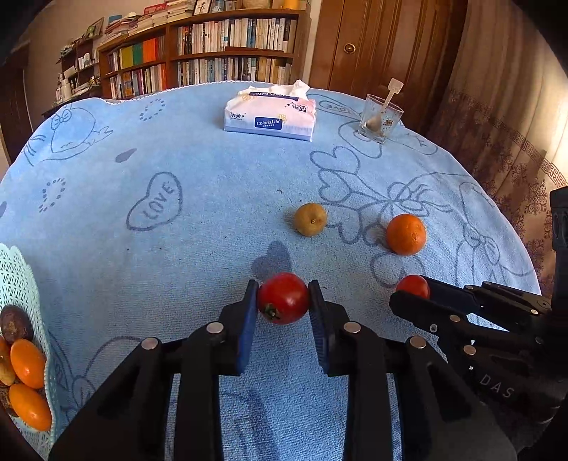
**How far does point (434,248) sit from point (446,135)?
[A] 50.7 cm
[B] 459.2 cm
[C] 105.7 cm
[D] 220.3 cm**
[C] 105.7 cm

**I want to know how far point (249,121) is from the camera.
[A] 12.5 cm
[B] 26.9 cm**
[B] 26.9 cm

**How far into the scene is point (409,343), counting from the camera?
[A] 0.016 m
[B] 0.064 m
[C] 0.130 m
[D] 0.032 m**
[B] 0.064 m

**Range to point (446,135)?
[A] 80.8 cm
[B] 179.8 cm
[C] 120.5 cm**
[A] 80.8 cm

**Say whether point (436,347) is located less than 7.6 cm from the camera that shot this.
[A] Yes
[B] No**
[B] No

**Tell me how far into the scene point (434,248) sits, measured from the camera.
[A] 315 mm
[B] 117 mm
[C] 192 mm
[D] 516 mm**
[C] 192 mm

